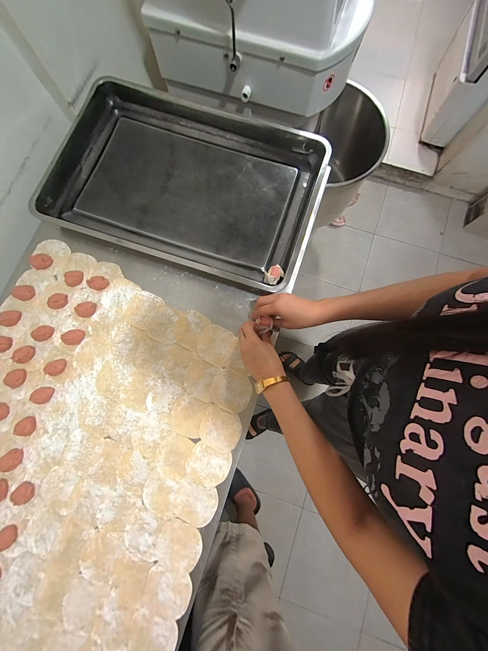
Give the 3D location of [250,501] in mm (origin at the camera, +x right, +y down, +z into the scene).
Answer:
(29, 814, 1042)

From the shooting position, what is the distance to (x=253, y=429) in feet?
3.676

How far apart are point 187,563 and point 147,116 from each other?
986mm

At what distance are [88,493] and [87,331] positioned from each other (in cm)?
30.8

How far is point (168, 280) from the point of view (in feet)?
1.643

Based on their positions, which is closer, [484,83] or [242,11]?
[242,11]

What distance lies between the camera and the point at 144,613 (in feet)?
1.267

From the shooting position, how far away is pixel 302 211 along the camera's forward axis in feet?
1.716

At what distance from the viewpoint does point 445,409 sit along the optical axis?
166 millimetres

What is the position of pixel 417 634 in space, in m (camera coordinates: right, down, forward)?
(0.128, 0.228, 0.166)

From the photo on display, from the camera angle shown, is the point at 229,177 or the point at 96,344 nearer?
the point at 96,344

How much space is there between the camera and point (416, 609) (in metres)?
0.171

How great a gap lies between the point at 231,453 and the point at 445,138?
1.865m

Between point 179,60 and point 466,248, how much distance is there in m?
1.621

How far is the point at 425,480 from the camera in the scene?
0.155m

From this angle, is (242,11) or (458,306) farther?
(242,11)

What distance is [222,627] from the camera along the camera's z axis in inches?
19.76

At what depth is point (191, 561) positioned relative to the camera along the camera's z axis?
0.401 m

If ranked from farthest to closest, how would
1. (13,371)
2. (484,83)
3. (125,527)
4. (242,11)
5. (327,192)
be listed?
(484,83) → (327,192) → (242,11) → (13,371) → (125,527)

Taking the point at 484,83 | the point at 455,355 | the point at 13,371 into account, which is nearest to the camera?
the point at 455,355

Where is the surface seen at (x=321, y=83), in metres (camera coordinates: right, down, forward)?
(0.194, -0.607, 0.565)

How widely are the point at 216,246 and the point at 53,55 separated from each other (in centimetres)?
51.3

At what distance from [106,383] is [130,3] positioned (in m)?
0.951
